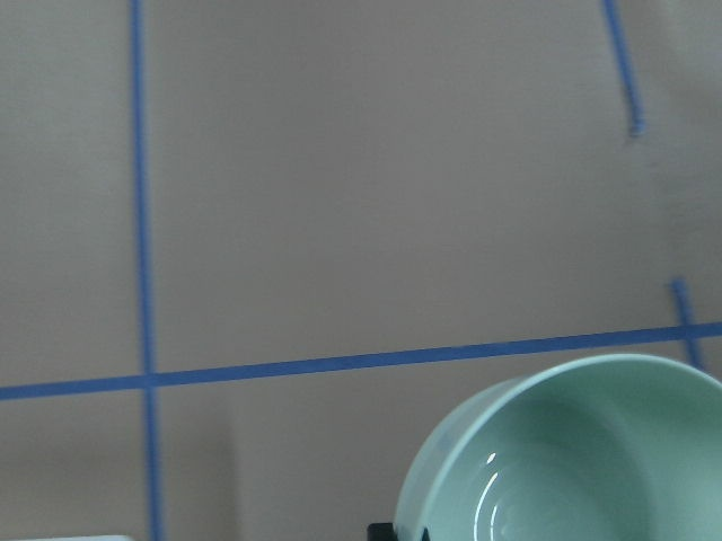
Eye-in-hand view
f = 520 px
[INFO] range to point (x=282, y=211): 417 millimeters.
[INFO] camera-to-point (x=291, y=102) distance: 434 millimeters.
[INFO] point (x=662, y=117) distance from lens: 412 millimeters.
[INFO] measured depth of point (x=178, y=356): 400 millimeters.
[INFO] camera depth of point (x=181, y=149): 432 millimeters.
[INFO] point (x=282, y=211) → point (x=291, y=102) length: 94 millimeters.
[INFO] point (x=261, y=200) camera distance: 419 millimeters.
